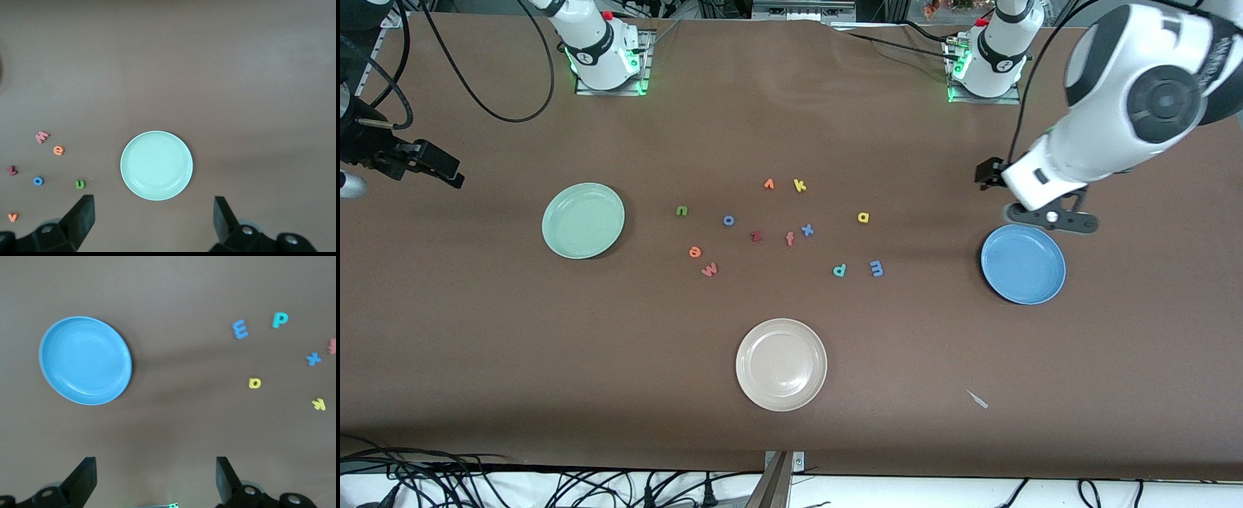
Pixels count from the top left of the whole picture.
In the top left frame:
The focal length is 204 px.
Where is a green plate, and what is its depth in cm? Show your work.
Position in the image: (156, 165)
Edges: (120, 165), (193, 165)
Span in the image = 193 − 120 = 73 px
Real span ≈ 19.8 cm
Distance = focal length × real span ÷ span in the image = 204 × 19.8 ÷ 73 = 55.3 cm
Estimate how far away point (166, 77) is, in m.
0.546
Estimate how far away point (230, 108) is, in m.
0.557
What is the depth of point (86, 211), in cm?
13.5
